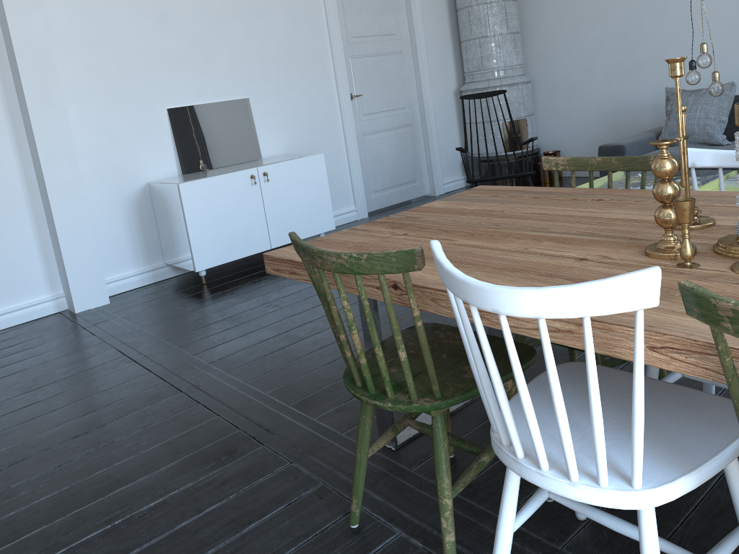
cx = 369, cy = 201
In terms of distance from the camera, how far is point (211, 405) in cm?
257

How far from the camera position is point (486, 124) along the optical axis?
6351mm

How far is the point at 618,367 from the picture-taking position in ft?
7.84

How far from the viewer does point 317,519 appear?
1.78 metres

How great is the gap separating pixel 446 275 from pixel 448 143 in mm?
5611

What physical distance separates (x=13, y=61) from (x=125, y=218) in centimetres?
125

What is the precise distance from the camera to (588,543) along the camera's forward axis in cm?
154

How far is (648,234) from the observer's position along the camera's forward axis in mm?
1537

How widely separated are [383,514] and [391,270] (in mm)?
841

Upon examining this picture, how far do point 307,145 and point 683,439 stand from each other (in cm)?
460

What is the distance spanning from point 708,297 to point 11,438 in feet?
8.72

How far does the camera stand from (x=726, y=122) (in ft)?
15.5

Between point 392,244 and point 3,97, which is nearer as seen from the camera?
point 392,244

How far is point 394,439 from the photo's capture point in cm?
205

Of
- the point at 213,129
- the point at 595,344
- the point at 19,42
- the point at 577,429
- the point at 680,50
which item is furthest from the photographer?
the point at 680,50

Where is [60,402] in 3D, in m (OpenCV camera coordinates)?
(-1.37, 0.89, 2.82)

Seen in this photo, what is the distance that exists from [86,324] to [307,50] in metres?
2.86

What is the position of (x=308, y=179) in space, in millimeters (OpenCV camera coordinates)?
(-467, -169, 4870)

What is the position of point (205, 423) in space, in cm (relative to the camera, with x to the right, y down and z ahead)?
(-63, 85, 243)

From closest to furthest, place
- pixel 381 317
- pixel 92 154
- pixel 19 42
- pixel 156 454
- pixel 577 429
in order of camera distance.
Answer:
pixel 577 429
pixel 156 454
pixel 381 317
pixel 19 42
pixel 92 154

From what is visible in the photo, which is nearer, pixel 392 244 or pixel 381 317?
pixel 392 244

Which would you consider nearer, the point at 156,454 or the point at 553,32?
the point at 156,454

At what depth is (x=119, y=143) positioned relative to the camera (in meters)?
4.50
